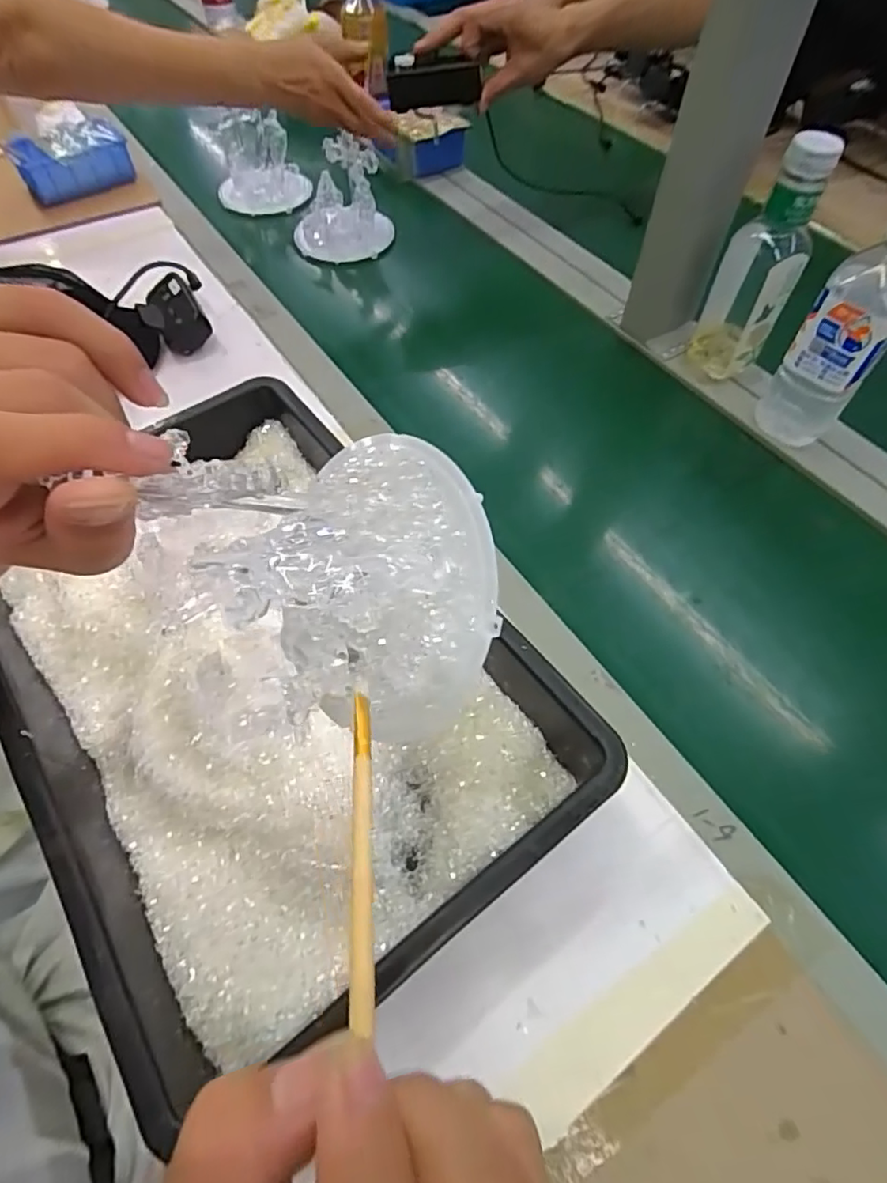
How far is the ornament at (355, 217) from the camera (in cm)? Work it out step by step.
Edge pixels: (342, 131), (342, 264)
True size ≈ 16.8 cm
Size in the image = 264 - 131 = 133 px
Focal length ≈ 580 px
Distance from the camera = focal length * true size / size in the image = 580 * 16.8 / 133 = 73.3 cm
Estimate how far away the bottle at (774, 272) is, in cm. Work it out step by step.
Edge pixels: (828, 132), (706, 377)
True size ≈ 26.1 cm
Size in the image = sqrt((828 - 706)^2 + (377 - 132)^2) = 274 px
Distance from the camera = focal length * true size / size in the image = 580 * 26.1 / 274 = 55.2 cm
